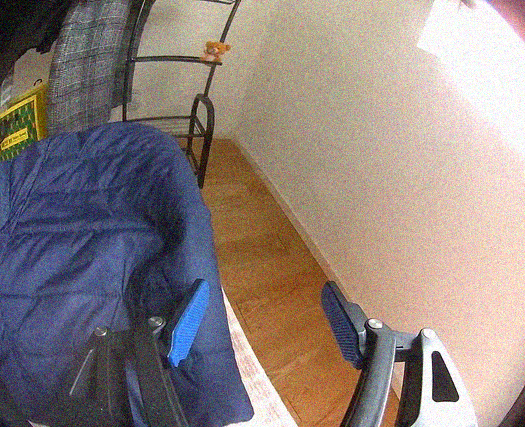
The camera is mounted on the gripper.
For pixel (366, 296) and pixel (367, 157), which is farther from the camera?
pixel (366, 296)
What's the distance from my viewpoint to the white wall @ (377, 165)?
approximately 0.57 m
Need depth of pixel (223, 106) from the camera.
approximately 1.11 m
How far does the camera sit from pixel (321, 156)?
approximately 0.76 m
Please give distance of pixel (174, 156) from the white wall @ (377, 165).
approximately 0.62 m
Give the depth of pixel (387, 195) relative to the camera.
approximately 0.57 m
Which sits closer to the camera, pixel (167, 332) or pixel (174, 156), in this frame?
pixel (167, 332)
